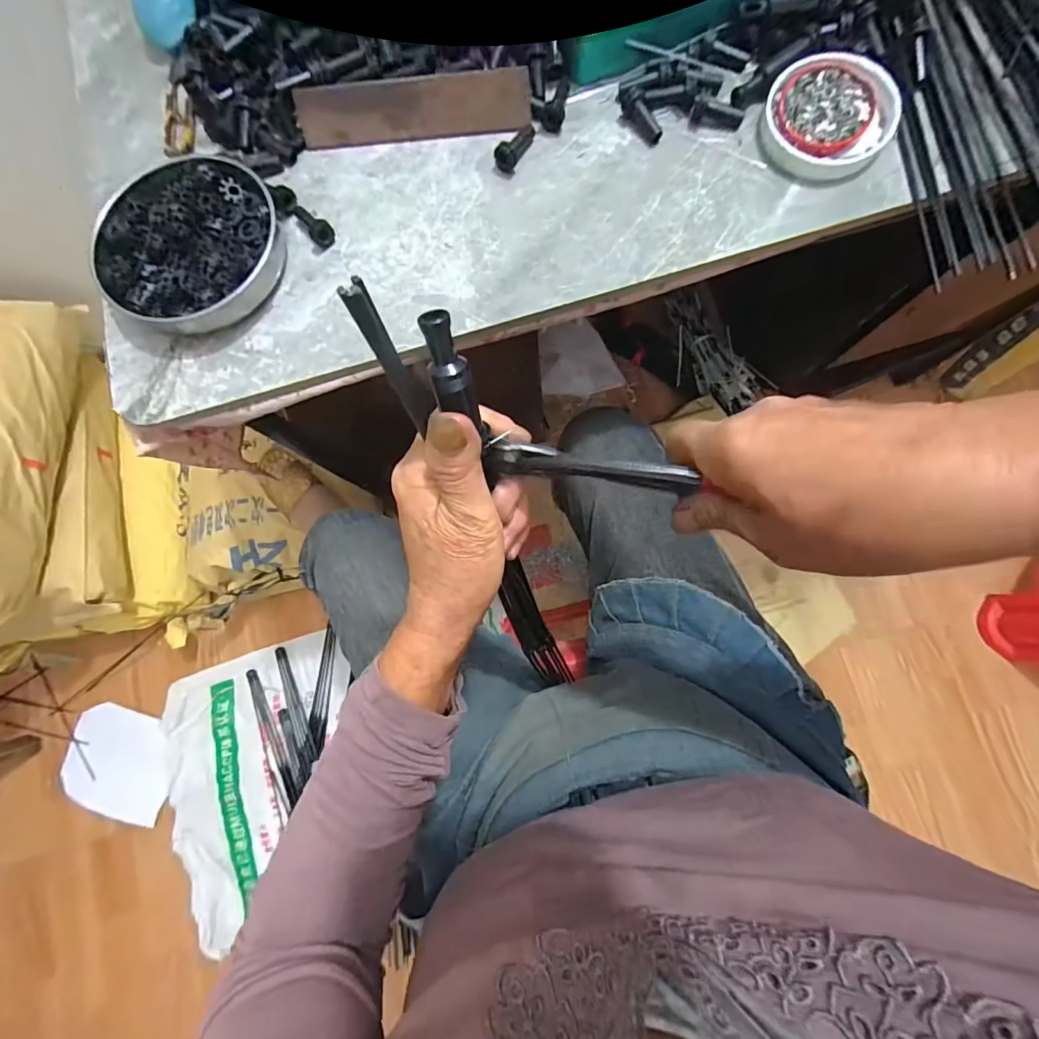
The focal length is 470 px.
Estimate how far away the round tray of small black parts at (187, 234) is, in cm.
35.7
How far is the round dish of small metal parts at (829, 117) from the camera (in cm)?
34.1
